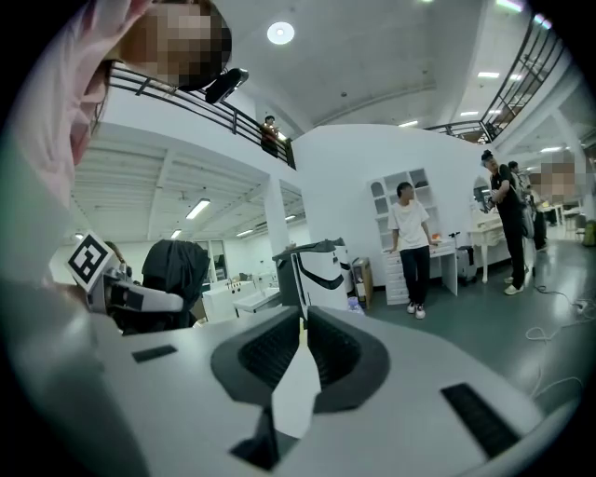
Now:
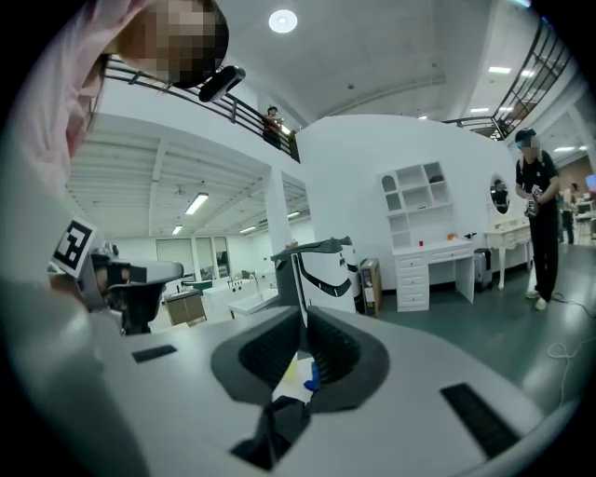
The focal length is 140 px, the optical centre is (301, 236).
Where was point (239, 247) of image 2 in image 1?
[236, 250]
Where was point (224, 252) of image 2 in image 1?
[221, 256]
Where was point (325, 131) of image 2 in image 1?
[319, 140]
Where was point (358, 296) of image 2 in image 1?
[350, 292]
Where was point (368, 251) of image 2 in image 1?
[359, 250]
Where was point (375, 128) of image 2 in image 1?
[365, 137]
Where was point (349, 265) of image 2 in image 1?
[342, 264]
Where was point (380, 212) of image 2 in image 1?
[369, 215]
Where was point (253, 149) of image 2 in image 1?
[253, 158]
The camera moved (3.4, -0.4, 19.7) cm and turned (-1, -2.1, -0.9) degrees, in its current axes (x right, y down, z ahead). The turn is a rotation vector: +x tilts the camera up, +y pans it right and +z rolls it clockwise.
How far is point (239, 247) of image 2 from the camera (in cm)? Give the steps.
Same point in image 1: (236, 250)
Lens distortion: small
Corrected for the turn = (236, 250) rotated by (1, 2.1, 0.9) degrees = (242, 246)
Shift in x = 242 - 239 = 3 px, too small to triangulate
Depth: about 601.7 cm
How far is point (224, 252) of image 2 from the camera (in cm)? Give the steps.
Same point in image 1: (221, 256)
Lens distortion: too large to triangulate
Depth: about 590.6 cm
